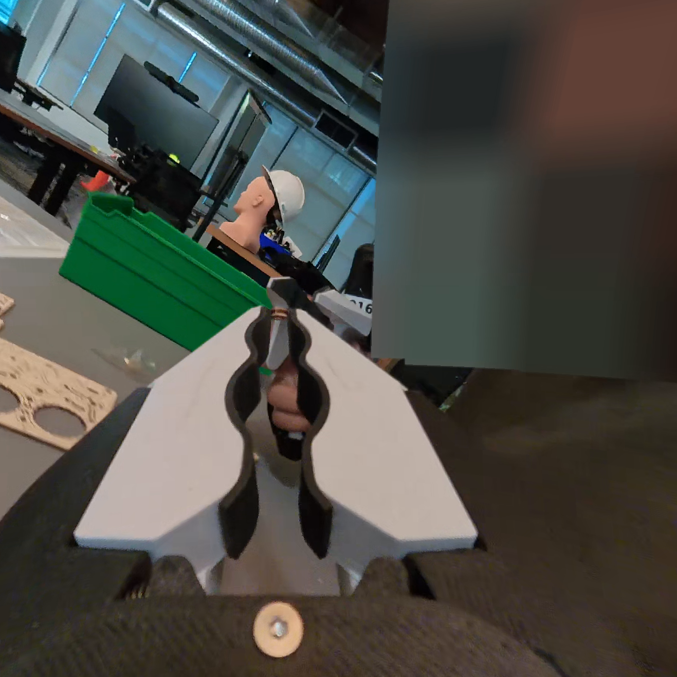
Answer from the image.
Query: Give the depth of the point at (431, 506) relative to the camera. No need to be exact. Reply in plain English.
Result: From the viewpoint of this photo, the point at (431, 506) is 0.07 m away.
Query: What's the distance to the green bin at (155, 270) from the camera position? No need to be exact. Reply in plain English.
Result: The green bin at (155, 270) is at a depth of 0.47 m.
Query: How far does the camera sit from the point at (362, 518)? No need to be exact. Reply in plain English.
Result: The camera is separated from the point at (362, 518) by 0.07 m.
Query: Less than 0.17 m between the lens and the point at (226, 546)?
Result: Yes.
